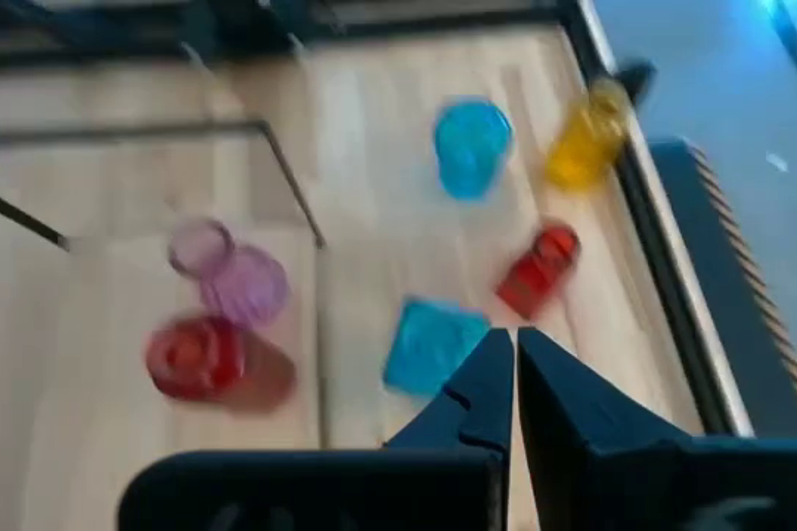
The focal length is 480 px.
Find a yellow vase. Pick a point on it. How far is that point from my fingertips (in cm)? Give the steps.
Where the fingertips would meet: at (515, 347), depth ≈ 10.9 cm
Yellow vase: at (588, 145), depth ≈ 43.3 cm
Ahead = object depth − fingertip depth = 43.3 − 10.9 = 32.4 cm
Right of the fingertips ≈ 9.8 cm
Down from the fingertips ≈ -12.8 cm
Distance = √(ahead² + right² + down²) = √(32.4² + 9.8² + (-12.8)²) = 36.2 cm
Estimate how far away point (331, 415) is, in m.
0.402
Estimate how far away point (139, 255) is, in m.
0.391
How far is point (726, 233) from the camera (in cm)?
145.7
